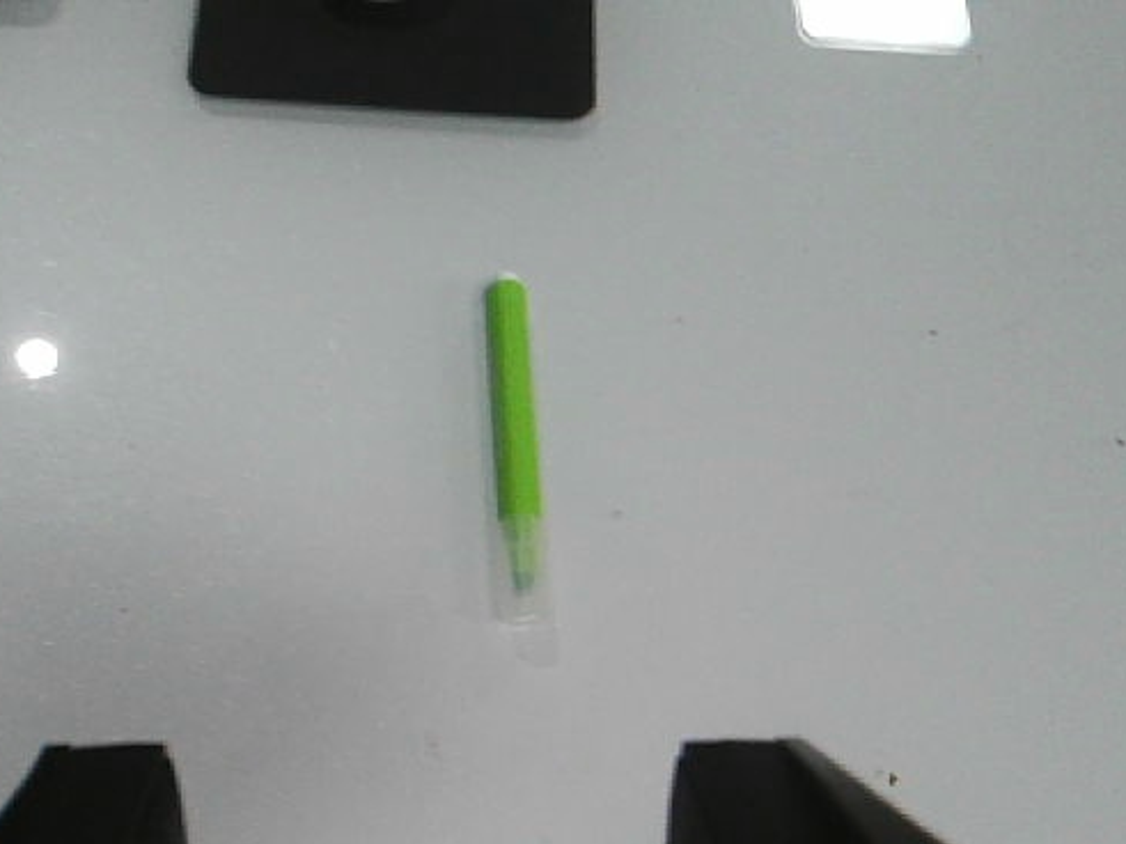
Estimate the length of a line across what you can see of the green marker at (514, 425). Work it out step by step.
Real span ≈ 12.6 cm
Edge pixels: (508, 276), (524, 622)
Span in pixels = √((524 - 508)² + (622 - 276)²) = 346 px
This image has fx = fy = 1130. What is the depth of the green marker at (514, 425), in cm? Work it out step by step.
Depth = focal length · real span / span in pixels = 1130 · 12.6 / 346 = 41.2 cm
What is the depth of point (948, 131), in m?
0.463
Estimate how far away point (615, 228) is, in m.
0.437
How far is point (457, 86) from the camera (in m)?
0.455
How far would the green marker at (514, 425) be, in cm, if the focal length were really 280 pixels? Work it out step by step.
Depth = focal length · real span / span in pixels = 280 · 12.6 / 346 = 10.2 cm
